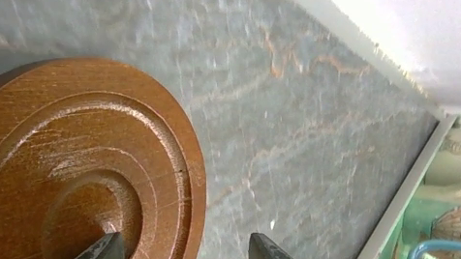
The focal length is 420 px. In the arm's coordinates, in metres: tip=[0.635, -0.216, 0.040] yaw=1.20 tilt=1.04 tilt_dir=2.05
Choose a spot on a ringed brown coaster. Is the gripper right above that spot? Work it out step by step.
Ringed brown coaster: at (60, 162)
Going straight down, the gripper lands at: (154, 233)
Gap right in the image: about -0.039 m
Gap up in the image: about 0.030 m
Image right, in the arm's axes = (cos(yaw), sin(yaw)) = (cos(1.20), sin(1.20)) = (0.362, 0.932)
Image up, in the arm's axes = (-sin(yaw), cos(yaw)) = (-0.932, 0.362)
Move = gap right * image right + gap up * image up = -0.039 * (0.362, 0.932) + 0.030 * (-0.932, 0.362) = (-0.042, -0.025) m
Target = tip + move = (0.635, -0.216) + (-0.042, -0.025) = (0.593, -0.241) m
Distance to move = sqrt((-0.042)^2 + (-0.025)^2) = 0.049 m
Lined up (within 0.02 m)? 0.049 >= 0.02, so no
